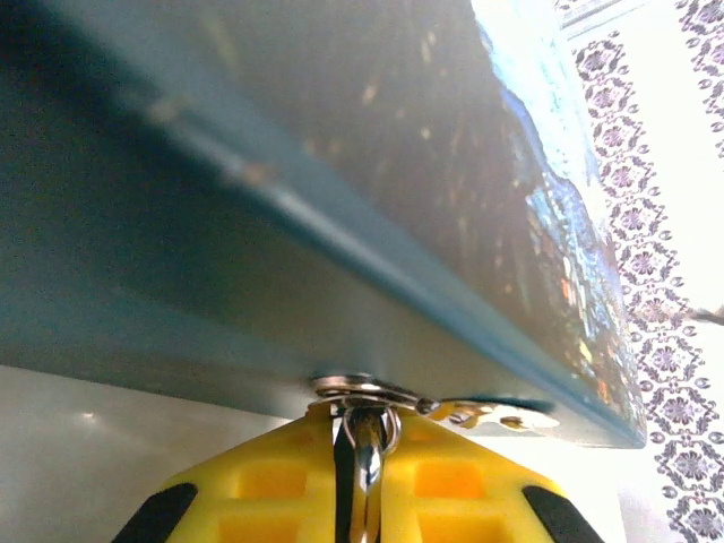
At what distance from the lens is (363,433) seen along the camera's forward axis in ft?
0.235

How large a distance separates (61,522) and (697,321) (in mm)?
633

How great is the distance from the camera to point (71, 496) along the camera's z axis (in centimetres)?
7.3

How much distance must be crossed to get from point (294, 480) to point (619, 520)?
1.712ft

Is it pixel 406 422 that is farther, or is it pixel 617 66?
pixel 617 66

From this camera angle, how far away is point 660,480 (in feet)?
1.675

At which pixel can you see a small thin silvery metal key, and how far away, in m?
(365, 492), 0.064 m

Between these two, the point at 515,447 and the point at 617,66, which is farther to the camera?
the point at 617,66

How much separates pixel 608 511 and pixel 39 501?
0.486m

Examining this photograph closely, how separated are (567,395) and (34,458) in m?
0.088

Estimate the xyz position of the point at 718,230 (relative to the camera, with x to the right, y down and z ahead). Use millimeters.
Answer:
(430, -53, 519)

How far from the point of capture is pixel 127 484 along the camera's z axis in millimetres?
80

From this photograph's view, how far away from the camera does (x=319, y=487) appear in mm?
63

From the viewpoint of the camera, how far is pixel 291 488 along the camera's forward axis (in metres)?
0.070

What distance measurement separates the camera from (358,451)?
0.069 metres

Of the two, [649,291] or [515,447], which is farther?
[649,291]

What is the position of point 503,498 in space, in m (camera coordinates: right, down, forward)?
(0.020, 0.031, 0.060)

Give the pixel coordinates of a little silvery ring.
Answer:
[353, 389]

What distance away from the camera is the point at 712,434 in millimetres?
492
